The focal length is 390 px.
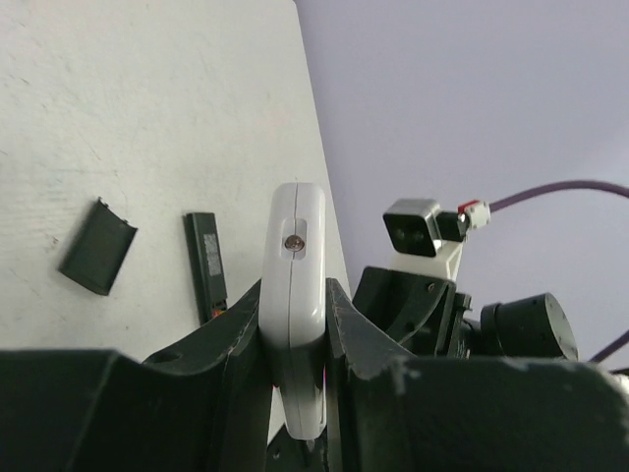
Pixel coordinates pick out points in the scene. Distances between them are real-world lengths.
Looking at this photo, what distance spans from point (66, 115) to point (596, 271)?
2.744 feet

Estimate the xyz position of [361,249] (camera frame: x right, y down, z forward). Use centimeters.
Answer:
(10.8, 2.0, 86.2)

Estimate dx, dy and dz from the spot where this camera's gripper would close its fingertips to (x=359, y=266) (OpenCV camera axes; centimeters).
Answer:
(11.0, 4.2, 71.9)

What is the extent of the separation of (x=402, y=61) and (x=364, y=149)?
0.620 feet

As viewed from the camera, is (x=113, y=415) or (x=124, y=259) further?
(x=124, y=259)

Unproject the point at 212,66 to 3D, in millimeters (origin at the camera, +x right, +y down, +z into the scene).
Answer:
(-121, -210, 464)

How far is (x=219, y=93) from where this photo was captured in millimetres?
469

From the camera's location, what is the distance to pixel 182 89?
0.401 metres

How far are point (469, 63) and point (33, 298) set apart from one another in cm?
77.9

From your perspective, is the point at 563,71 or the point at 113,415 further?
the point at 563,71

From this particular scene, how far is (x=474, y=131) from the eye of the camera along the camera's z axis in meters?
0.745

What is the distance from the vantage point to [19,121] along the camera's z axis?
9.45 inches

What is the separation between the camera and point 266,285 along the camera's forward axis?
9.5cm

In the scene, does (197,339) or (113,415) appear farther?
(197,339)

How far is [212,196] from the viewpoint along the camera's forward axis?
0.422m

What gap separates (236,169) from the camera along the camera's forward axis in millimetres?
478

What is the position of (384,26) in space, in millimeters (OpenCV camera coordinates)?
(146, -434, 776)

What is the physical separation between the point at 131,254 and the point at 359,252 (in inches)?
24.08

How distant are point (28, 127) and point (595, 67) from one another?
82.2cm

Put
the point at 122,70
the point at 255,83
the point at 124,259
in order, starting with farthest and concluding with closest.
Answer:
the point at 255,83, the point at 122,70, the point at 124,259

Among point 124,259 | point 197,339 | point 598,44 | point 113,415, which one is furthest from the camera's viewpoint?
point 598,44

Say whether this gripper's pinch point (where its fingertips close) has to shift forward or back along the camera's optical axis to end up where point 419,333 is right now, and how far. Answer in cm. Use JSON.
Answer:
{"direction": "forward", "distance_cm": 11.2}

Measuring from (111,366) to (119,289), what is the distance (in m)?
0.288

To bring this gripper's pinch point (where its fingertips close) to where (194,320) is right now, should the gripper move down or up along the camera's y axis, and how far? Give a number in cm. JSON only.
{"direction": "down", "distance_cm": 5.8}

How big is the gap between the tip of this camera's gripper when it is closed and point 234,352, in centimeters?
7.4

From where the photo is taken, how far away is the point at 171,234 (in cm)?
35.3

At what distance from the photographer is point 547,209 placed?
2.362 feet
